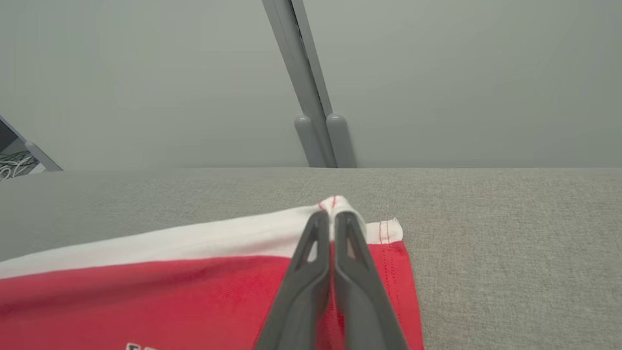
closest to lens, the spot at pixel (75, 80) or the spot at pixel (301, 45): spot at pixel (301, 45)
closest to lens, the spot at pixel (255, 6) or the spot at pixel (479, 294): spot at pixel (479, 294)
closest to lens, the spot at pixel (186, 116) or the spot at pixel (425, 163): spot at pixel (425, 163)
the spot at pixel (301, 45) to the spot at pixel (255, 6) dist (millimeters): 94
the spot at pixel (188, 41) depth (millimeters): 612
